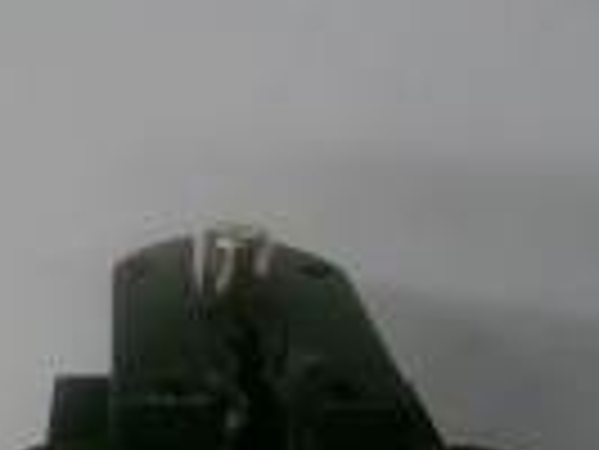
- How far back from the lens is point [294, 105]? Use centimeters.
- 17.4 centimeters
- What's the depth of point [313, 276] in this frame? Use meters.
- 0.099 meters
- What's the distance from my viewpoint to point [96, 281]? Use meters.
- 0.165 meters
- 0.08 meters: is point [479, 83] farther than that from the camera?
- yes
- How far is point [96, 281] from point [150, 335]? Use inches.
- 3.2 inches
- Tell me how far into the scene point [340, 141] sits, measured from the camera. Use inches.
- 6.6 inches
